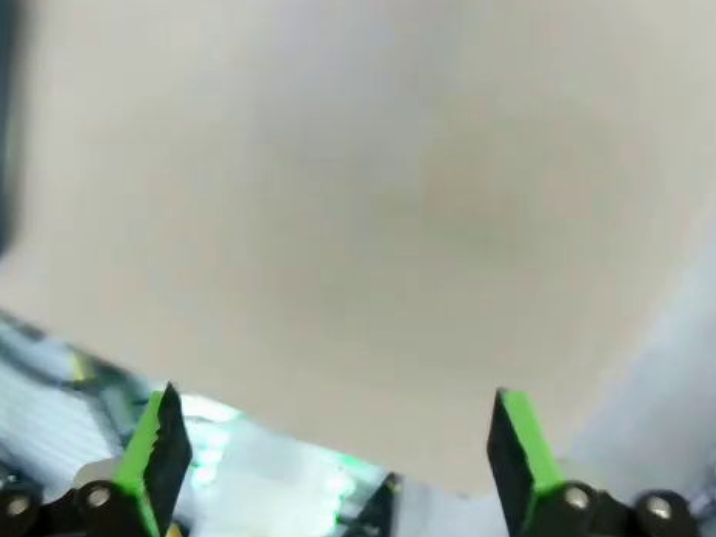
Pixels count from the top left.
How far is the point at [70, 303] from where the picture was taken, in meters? 0.378 meters
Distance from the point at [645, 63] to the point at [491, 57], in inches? 3.4 inches
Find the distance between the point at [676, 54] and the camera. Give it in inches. 9.8 inches
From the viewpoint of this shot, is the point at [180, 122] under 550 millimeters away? yep
